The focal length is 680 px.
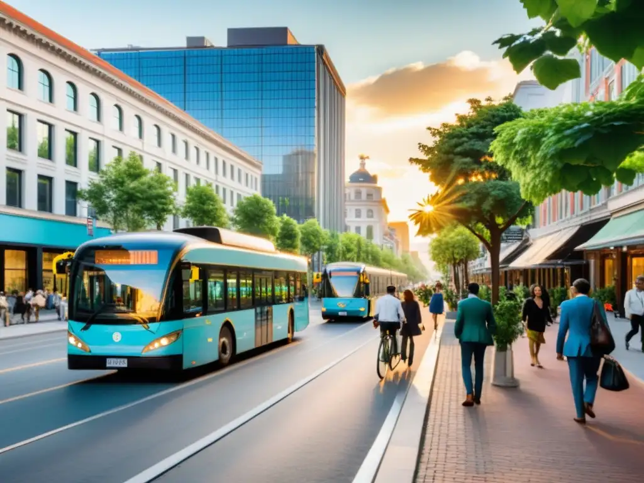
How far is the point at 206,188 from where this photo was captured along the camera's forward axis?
172ft

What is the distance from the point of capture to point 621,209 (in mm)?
27203

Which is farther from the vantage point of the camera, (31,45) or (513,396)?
(31,45)

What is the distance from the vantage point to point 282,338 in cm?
1984

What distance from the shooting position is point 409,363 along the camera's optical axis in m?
14.3

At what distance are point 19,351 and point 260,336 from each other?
7.07 metres

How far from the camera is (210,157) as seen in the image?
6688 cm

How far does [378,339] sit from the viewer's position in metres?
22.1

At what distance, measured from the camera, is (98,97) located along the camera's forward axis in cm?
4581

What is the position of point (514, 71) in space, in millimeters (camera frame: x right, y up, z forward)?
(1164, 1030, 4098)

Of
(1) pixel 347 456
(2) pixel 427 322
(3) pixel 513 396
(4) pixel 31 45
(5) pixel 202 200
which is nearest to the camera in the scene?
(1) pixel 347 456

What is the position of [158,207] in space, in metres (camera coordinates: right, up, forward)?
(-9.38, 1.93, 38.75)

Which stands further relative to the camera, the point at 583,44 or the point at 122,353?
the point at 122,353

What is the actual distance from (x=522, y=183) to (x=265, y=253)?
912cm

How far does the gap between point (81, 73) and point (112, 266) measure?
35169 millimetres

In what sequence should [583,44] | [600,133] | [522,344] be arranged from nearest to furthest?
[583,44] < [600,133] < [522,344]

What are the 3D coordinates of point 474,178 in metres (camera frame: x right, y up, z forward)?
(5.79, 2.40, 25.69)

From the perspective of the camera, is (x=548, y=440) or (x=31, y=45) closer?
(x=548, y=440)

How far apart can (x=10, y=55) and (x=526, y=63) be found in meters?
38.8

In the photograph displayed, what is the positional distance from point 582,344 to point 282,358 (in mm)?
9143

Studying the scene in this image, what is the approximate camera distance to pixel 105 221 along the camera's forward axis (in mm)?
44781

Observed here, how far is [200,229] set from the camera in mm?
15109

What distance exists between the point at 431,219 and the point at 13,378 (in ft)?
55.0
